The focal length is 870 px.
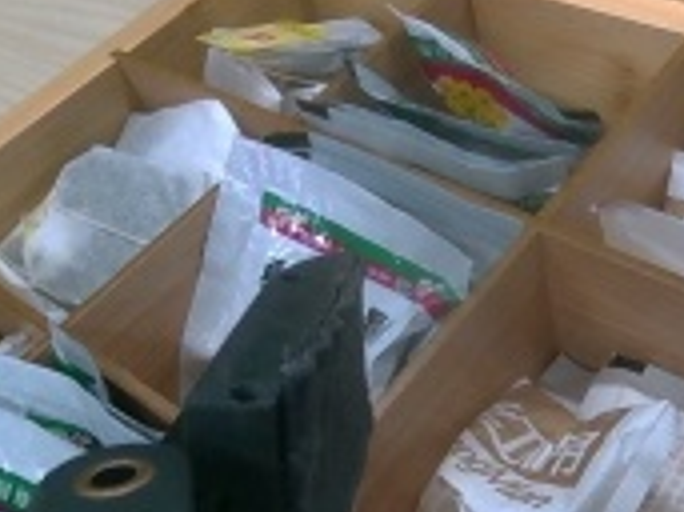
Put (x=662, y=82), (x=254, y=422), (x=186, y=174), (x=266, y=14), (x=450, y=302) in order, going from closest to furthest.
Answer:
(x=254, y=422) < (x=450, y=302) < (x=662, y=82) < (x=186, y=174) < (x=266, y=14)

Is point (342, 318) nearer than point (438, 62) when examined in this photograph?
Yes

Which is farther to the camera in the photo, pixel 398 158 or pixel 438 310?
pixel 398 158

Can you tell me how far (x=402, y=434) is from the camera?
0.156 metres

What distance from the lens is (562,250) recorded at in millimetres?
167

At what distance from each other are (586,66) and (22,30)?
0.980 feet

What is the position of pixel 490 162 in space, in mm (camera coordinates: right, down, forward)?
(31, -19, 176)

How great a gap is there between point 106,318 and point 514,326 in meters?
0.084

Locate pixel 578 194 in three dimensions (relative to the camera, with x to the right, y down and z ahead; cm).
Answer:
(4.8, -1.3, 17.1)

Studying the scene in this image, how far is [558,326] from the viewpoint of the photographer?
186mm

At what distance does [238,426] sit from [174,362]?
5.48 inches

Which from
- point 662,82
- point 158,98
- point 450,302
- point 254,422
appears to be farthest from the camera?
point 158,98

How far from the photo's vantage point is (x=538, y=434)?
0.532 feet

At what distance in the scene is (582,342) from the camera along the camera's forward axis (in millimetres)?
185

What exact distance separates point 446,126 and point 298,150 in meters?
0.034

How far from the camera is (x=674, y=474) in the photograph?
0.512 feet

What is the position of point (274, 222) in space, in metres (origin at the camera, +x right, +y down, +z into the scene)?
(-0.014, -0.007, 0.196)

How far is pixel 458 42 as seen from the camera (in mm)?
215

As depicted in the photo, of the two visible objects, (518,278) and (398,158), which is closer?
(518,278)

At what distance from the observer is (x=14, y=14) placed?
0.440 metres

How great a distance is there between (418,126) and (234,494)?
0.139m

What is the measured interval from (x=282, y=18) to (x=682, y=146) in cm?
13.5

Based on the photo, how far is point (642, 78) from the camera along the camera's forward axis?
21.1 centimetres
